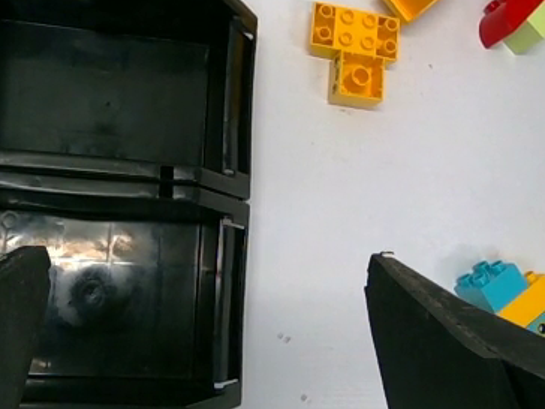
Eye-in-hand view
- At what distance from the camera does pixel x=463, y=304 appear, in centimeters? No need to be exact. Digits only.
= 11
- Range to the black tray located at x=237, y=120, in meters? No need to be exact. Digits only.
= 0.36
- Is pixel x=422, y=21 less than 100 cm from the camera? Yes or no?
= yes
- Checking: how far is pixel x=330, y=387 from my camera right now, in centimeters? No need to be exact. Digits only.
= 39
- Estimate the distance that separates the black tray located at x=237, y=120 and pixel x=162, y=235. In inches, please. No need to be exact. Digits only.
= 3
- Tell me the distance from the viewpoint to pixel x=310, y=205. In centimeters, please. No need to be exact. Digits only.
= 40
